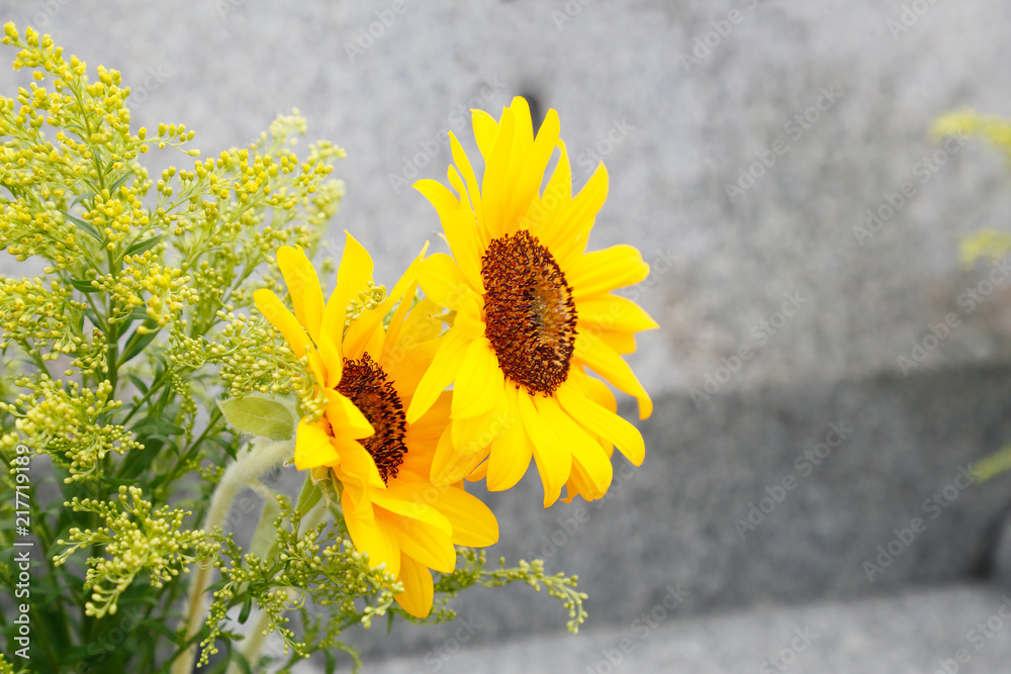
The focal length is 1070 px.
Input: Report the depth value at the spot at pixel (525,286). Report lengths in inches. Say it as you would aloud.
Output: thirteen inches
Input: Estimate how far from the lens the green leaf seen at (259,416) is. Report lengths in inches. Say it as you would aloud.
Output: eleven inches
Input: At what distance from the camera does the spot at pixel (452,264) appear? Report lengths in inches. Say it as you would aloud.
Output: twelve inches
